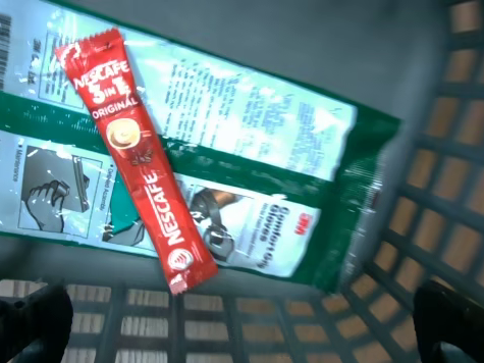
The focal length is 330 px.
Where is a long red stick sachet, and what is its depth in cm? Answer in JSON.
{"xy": [94, 61], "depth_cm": 17.0}
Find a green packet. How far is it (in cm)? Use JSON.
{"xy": [273, 144], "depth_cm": 20.6}
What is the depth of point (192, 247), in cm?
20.4
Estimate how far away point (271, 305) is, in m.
0.23
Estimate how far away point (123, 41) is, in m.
0.17
